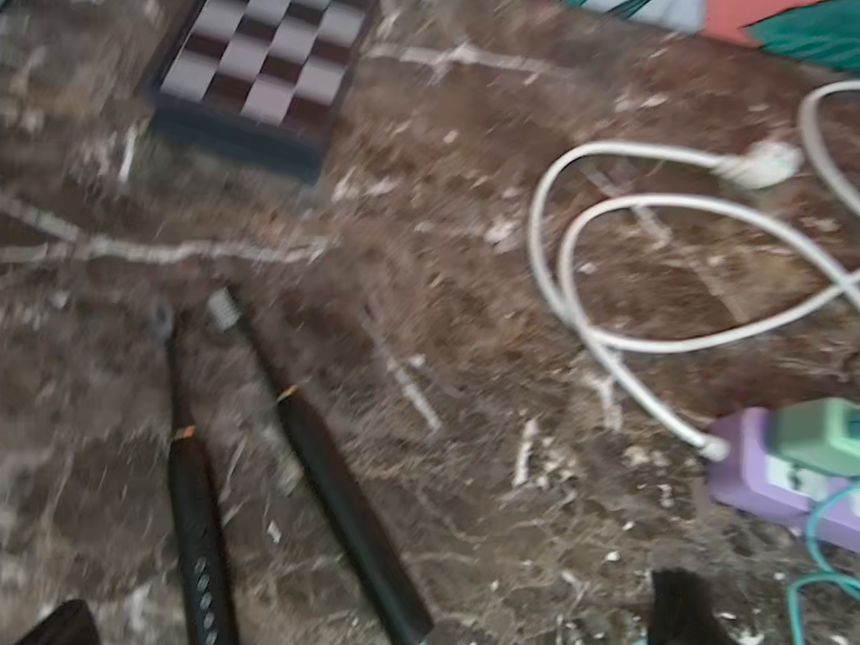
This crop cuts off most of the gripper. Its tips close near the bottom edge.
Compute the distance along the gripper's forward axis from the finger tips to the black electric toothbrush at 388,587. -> 13.0 centimetres.
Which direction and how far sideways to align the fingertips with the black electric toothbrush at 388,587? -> Right 0.8 centimetres.
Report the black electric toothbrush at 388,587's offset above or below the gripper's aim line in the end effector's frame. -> Down 15.5 centimetres.
